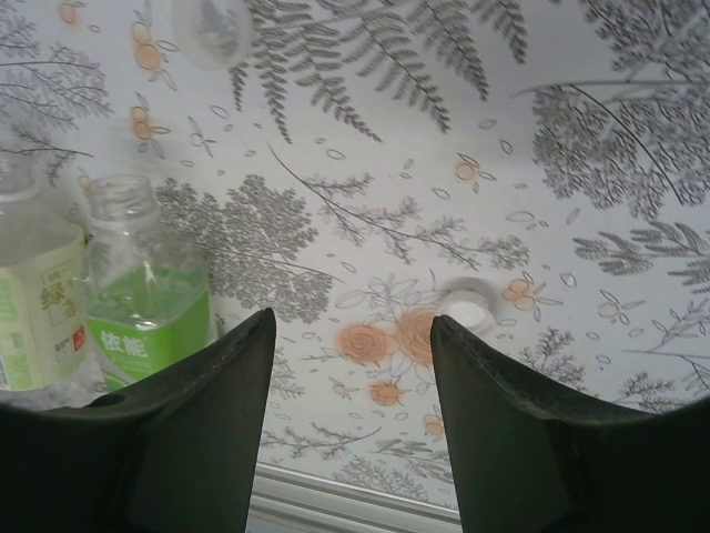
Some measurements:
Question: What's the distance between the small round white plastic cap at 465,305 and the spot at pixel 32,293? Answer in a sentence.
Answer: From the small round white plastic cap at 465,305 to the spot at pixel 32,293 it is 235 mm.

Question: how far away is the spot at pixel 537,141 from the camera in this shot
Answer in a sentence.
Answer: The photo places the spot at pixel 537,141 at a depth of 175 mm.

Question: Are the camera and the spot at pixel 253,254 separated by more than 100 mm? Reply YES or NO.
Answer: YES

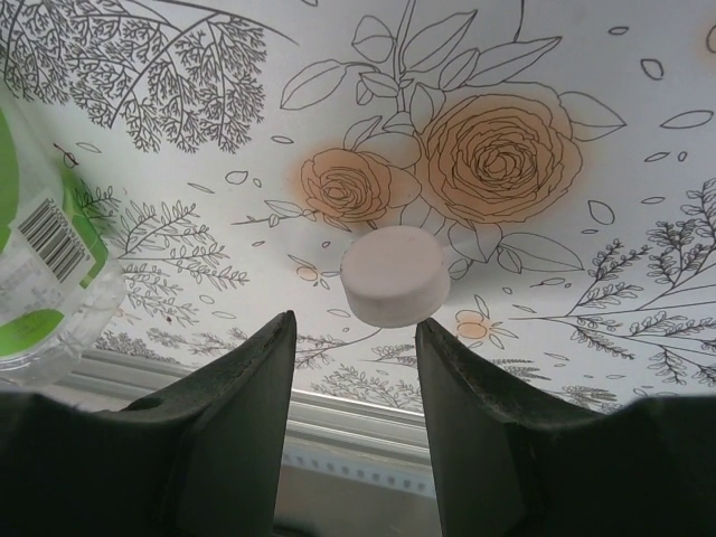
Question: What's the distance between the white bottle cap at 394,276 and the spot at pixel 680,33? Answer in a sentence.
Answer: From the white bottle cap at 394,276 to the spot at pixel 680,33 it is 81 mm.

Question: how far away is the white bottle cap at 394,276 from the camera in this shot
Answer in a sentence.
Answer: The photo places the white bottle cap at 394,276 at a depth of 126 mm.

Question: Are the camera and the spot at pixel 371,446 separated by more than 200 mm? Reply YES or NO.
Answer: YES

